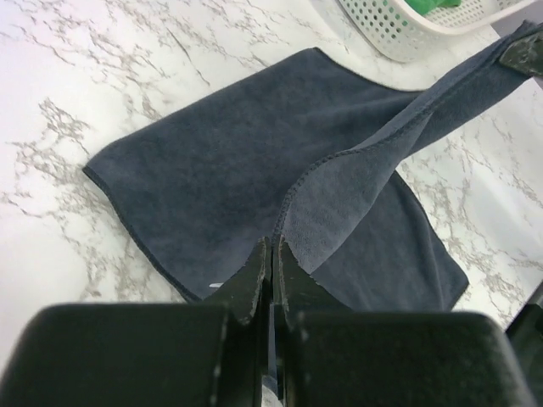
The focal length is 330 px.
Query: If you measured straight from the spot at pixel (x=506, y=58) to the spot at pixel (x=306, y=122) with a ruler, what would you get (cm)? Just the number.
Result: 21.4
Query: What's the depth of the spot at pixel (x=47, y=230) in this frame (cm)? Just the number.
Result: 28.4
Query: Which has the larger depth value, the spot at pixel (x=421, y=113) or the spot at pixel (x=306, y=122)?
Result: spot at pixel (x=306, y=122)
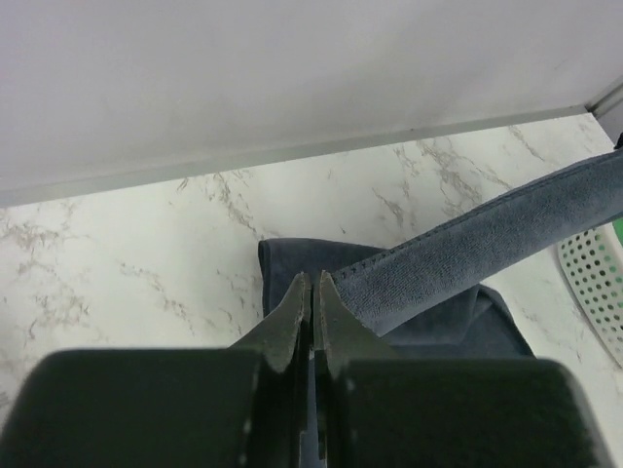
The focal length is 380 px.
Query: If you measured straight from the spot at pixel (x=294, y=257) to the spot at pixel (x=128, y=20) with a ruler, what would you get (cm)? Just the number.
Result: 20.5
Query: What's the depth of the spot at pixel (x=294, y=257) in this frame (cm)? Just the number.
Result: 33.2
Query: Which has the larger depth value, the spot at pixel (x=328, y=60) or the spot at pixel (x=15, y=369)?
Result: spot at pixel (x=328, y=60)
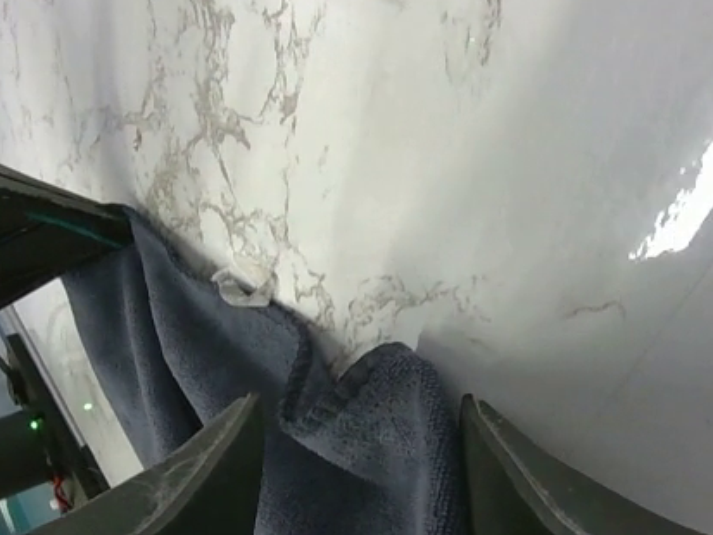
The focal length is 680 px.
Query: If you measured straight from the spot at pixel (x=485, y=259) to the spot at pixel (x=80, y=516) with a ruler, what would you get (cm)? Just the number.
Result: 9.0
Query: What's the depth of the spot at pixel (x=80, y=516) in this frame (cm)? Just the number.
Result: 8.4
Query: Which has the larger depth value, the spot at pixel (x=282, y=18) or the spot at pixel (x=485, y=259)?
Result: spot at pixel (x=282, y=18)
